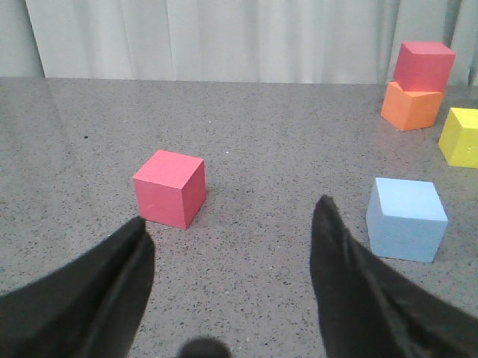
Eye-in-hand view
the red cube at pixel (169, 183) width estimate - 0.092m.
